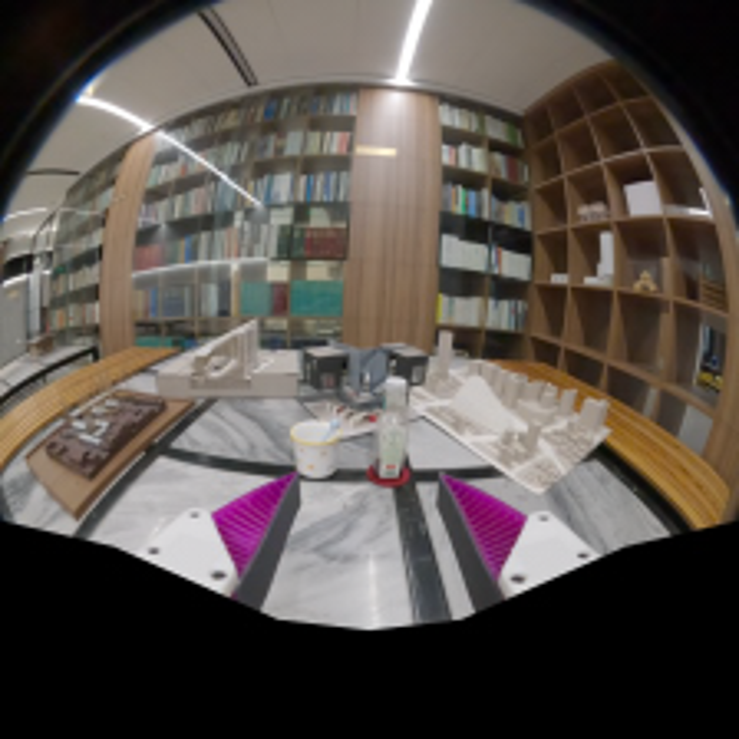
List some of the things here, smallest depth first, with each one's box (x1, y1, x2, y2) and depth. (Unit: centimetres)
- clear plastic bottle: [376, 376, 409, 478], 52.4 cm
- white paper cup: [290, 422, 340, 478], 53.1 cm
- white architectural model: [412, 360, 610, 492], 61.7 cm
- black box: [389, 346, 429, 386], 77.0 cm
- black box: [304, 346, 346, 389], 77.8 cm
- white architectural model: [158, 320, 300, 399], 91.3 cm

